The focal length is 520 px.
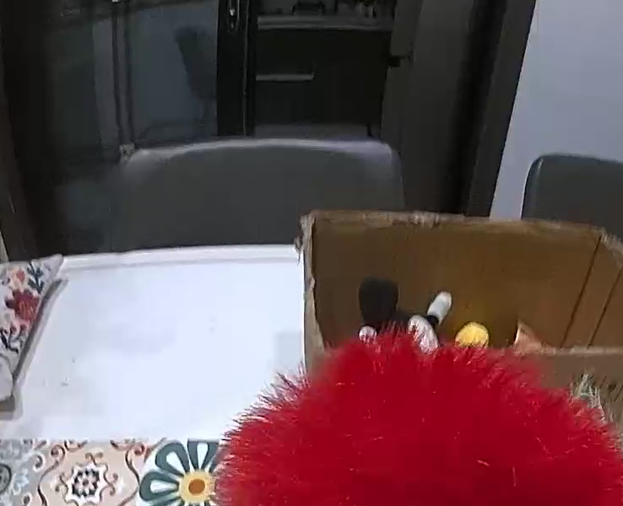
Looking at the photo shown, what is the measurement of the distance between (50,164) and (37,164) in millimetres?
51

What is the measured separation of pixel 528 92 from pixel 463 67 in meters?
0.267

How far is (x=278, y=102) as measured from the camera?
3.250m

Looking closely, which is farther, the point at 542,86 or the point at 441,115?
the point at 441,115

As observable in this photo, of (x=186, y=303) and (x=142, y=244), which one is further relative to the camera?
(x=142, y=244)

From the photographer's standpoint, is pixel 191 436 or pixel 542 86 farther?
pixel 542 86

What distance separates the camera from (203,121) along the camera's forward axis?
3.011 metres

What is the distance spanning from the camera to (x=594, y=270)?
14.56 inches

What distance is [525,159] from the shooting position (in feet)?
4.569

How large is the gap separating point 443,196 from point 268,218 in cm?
118.6

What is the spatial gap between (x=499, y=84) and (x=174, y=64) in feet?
7.002

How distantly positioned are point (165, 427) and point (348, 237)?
206 millimetres

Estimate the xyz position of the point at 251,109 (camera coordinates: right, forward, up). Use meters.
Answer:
(-0.191, 1.501, 0.430)

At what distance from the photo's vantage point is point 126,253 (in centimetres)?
63.6

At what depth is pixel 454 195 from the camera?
1616mm

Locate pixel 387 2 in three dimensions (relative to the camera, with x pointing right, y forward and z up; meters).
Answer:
(0.384, 3.117, 1.673)

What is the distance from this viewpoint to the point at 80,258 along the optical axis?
637mm

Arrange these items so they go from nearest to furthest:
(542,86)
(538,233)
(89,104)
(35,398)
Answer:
(538,233)
(35,398)
(542,86)
(89,104)

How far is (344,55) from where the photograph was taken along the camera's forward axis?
3084 millimetres

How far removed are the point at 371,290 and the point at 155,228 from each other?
1.390ft

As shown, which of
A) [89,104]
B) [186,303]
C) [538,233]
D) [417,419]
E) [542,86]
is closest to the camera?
[417,419]

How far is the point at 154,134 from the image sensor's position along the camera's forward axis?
305.7cm

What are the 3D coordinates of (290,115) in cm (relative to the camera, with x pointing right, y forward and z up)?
(-16.3, 329.2, 89.5)
